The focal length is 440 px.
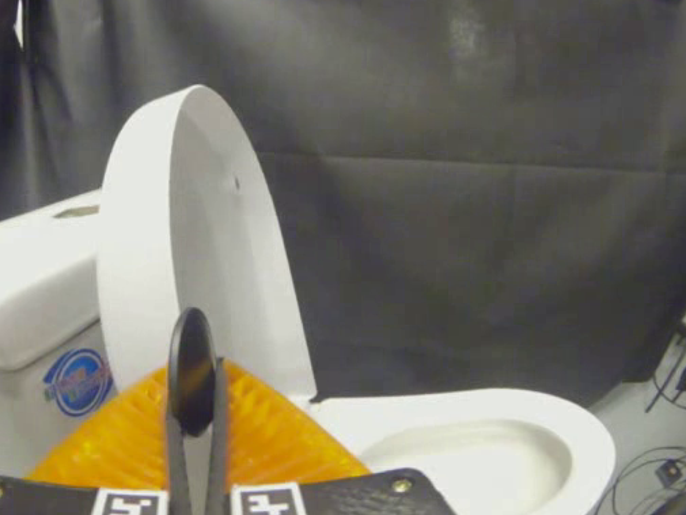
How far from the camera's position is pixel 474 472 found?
1.517 feet

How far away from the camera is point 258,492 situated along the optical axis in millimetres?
76

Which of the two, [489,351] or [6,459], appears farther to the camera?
[489,351]

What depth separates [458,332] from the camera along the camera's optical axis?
803 millimetres

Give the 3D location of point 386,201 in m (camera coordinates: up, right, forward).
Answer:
(0.101, 0.073, 0.727)

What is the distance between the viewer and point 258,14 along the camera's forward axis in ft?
2.036

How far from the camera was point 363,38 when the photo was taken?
638mm

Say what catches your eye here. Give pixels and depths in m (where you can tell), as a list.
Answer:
- open bowl (473,455): 0.481 m
- toilet lid (188,224)

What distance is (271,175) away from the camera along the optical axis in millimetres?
715

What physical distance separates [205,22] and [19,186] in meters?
0.439

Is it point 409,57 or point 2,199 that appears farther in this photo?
point 409,57

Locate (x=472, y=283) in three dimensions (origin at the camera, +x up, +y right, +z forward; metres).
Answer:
(-0.056, 0.232, 0.772)

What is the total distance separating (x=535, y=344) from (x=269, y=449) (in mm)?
833

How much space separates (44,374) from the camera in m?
0.153

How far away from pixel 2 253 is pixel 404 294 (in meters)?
0.668

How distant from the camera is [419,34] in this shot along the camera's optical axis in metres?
0.636

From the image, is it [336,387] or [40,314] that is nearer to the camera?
[40,314]

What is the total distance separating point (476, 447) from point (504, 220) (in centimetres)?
42.2
